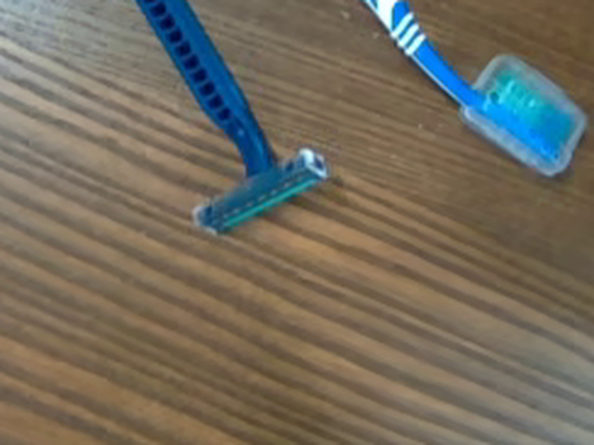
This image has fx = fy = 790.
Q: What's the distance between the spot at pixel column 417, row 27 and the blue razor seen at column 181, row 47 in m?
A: 0.070 meters
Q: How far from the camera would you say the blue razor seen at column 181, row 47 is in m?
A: 0.231 meters
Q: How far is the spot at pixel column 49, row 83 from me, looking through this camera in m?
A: 0.235 meters
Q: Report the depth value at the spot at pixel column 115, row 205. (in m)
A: 0.241 meters
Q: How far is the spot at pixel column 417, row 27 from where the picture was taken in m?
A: 0.232 meters
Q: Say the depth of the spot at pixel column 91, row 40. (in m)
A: 0.234 meters
